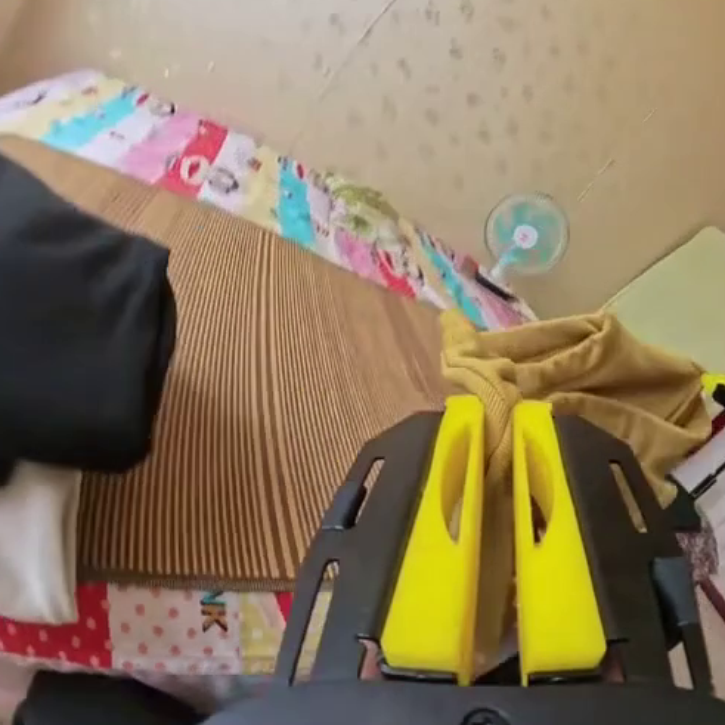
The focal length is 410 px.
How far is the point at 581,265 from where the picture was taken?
7.042 ft

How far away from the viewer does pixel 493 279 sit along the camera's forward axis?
1803mm

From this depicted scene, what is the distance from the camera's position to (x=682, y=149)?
1680 millimetres

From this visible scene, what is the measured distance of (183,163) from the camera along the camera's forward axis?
1.083 meters

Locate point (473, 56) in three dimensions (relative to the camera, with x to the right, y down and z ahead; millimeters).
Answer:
(339, -1239, 1405)

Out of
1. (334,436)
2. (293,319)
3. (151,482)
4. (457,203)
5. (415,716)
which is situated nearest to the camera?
(415,716)

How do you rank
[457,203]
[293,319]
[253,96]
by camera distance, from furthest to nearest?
[457,203] > [253,96] > [293,319]

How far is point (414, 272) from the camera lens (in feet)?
4.647

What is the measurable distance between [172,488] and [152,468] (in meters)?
0.030

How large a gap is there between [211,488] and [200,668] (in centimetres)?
18.5

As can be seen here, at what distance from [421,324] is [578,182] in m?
1.397

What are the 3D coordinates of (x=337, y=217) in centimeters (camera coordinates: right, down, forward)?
(-10.4, -49.2, 142.5)

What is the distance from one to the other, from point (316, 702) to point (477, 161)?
1.971 metres

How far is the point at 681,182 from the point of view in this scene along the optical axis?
181.9cm

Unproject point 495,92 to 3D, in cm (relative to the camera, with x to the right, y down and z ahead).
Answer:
(46.8, -115.4, 150.7)

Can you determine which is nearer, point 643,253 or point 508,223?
point 508,223

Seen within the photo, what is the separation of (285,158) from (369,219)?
457mm

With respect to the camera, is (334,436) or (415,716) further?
(334,436)

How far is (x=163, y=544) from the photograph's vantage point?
1.189ft

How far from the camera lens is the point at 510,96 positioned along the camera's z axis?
4.988 ft

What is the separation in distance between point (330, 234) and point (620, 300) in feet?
6.526

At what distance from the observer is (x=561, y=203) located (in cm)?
188.0
